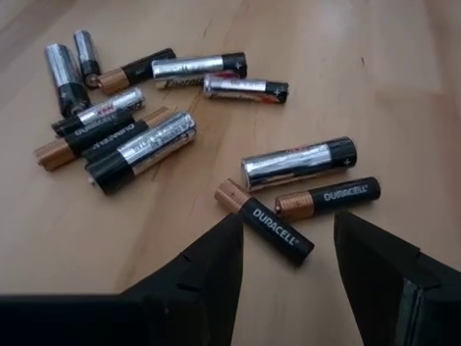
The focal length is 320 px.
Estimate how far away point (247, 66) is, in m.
0.185
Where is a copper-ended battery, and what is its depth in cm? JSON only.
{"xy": [299, 205], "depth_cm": 12.4}
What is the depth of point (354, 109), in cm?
16.8
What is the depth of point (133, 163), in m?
0.129
